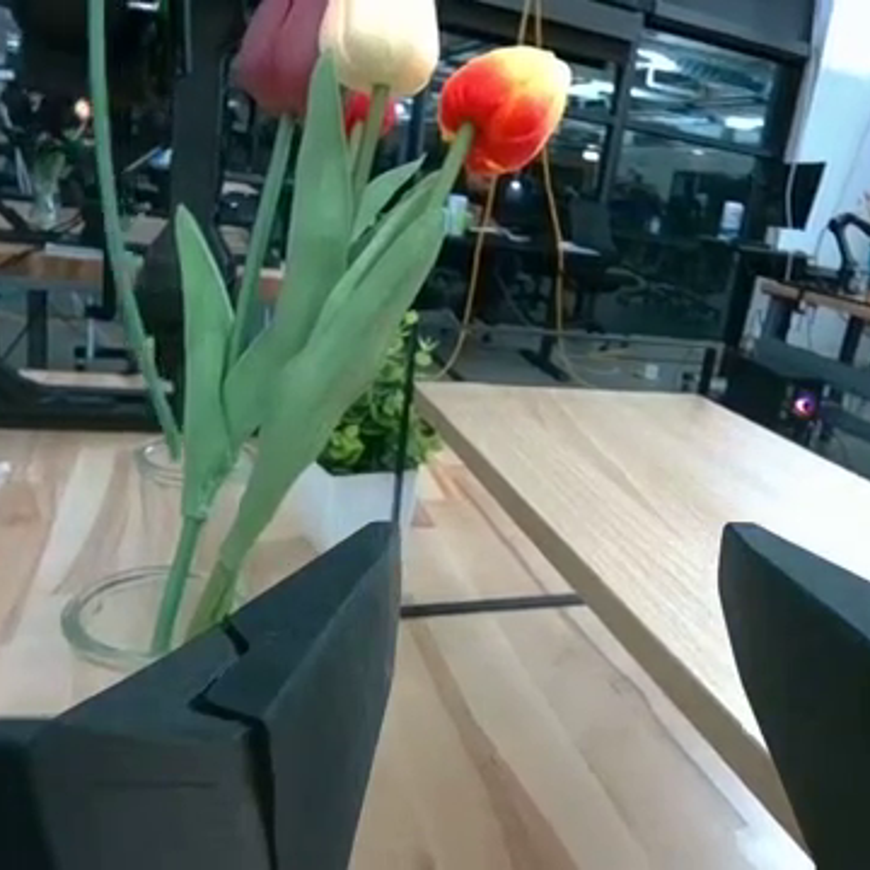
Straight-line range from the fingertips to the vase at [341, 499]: 41 cm.
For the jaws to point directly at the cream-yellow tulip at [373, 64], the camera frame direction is up.
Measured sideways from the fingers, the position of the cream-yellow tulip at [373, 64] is 5 cm to the left.
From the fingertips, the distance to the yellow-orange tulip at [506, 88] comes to 15 cm.
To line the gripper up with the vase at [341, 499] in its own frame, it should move 12 cm to the left and 16 cm down.
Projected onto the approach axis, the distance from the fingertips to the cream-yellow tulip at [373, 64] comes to 14 cm.
